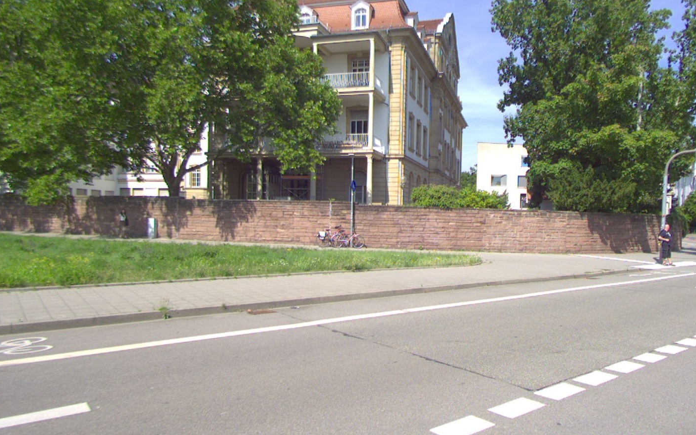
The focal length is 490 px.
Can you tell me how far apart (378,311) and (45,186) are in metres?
27.9

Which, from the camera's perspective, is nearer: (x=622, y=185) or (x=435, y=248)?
(x=435, y=248)

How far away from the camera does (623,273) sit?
55.5ft

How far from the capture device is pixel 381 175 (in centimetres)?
3799

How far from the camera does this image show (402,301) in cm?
1003

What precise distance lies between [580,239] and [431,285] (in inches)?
725

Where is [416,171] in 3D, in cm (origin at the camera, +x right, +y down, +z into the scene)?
(597, -383, 4219)

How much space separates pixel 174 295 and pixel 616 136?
77.8 feet

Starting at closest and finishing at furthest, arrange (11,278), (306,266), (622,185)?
(11,278) < (306,266) < (622,185)

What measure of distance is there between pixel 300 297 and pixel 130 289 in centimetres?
343

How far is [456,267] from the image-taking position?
1576cm

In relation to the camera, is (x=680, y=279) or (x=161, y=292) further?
(x=680, y=279)

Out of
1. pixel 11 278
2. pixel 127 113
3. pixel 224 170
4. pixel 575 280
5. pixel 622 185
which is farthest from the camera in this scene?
pixel 224 170

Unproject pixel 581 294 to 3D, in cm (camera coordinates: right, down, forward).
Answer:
(557, 175, 1131)

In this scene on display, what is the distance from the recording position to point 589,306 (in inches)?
369

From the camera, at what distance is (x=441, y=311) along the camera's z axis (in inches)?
348

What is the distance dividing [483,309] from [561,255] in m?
16.8

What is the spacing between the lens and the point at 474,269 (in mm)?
15521

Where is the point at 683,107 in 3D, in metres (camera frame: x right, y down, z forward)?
(20.14, -6.36, 28.26)

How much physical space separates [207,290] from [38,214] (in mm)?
28671

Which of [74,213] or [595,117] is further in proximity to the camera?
[74,213]

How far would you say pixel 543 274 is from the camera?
14.9 metres

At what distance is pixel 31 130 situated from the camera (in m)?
25.2
